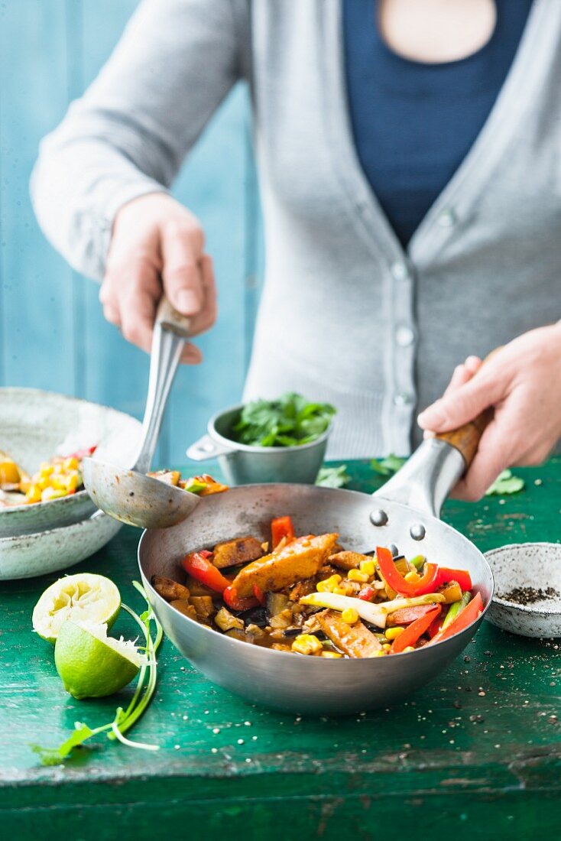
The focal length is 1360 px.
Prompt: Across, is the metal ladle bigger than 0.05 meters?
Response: Yep

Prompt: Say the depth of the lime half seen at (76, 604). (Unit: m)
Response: 0.864 meters

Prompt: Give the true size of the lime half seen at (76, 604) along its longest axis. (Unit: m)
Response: 0.058 meters

